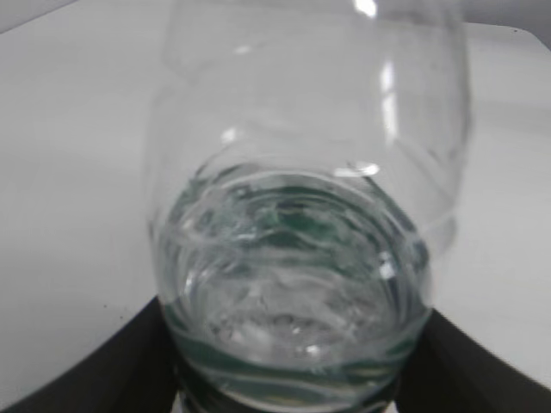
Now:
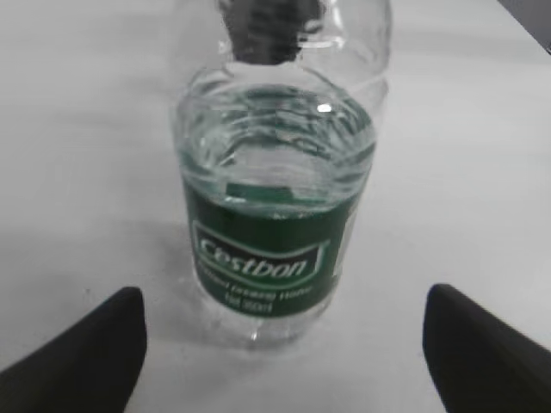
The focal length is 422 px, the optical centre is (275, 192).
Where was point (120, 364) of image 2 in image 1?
on the gripper
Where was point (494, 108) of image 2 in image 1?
out of view
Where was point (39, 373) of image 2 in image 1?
on the gripper
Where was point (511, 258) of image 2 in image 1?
out of view
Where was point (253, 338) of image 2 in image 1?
out of view
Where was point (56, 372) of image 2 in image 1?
on the gripper
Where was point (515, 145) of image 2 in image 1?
out of view
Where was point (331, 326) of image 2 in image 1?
out of view
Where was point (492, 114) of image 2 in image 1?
out of view
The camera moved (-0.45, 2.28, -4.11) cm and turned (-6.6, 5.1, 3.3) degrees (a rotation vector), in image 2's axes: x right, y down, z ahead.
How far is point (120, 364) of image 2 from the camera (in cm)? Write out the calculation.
Same point in image 1: it moves with the camera, so can't triangulate
Depth ~ 10.2 cm
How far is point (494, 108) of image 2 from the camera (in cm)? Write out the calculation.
Same point in image 1: out of view, so can't triangulate
Depth ~ 33.1 cm
